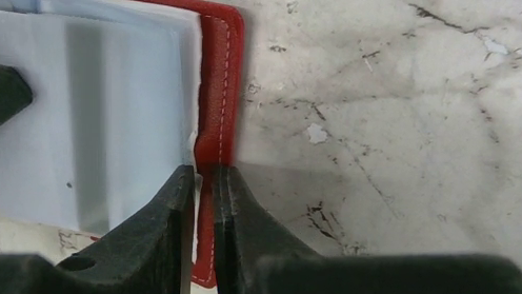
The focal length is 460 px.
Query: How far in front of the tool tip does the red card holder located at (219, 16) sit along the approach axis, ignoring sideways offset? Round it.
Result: Around 0.03 m.
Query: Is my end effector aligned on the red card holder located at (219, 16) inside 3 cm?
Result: No.
